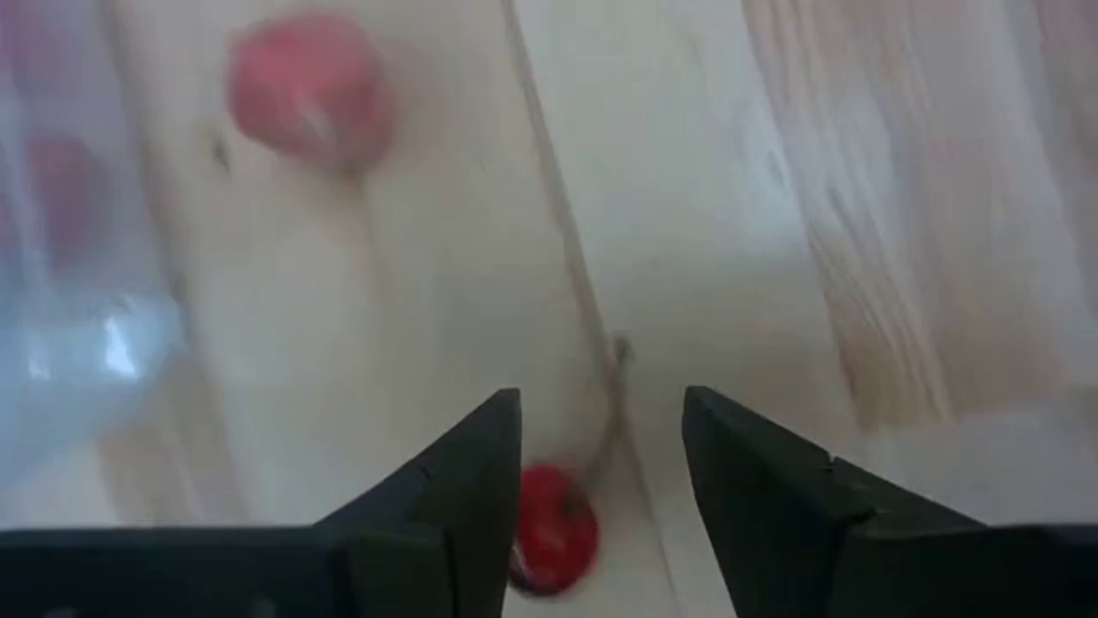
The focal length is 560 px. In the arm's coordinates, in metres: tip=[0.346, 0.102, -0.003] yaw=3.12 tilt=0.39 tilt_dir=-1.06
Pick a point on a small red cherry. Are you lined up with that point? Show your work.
Small red cherry: at (553, 529)
Spot straight below the gripper: (609, 400)
Offset right in the image ~ -0.010 m
Offset up in the image ~ -0.022 m
Image right, in the arm's axes = (cos(yaw), sin(yaw)) = (cos(3.12), sin(3.12)) = (-1.000, 0.022)
Image up, in the arm's axes = (-sin(yaw), cos(yaw)) = (-0.022, -1.000)
Move = offset right * image right + offset up * image up = -0.010 * (-1.000, 0.022) + (-0.022) * (-0.022, -1.000) = (0.010, 0.022) m
New position = tip + move = (0.346, 0.102) + (0.010, 0.022) = (0.356, 0.124) m
Length of the move = sqrt(0.010**2 + 0.022**2) = 0.024 m
Lined up (within 0.02 m)? 0.024 >= 0.02, so no
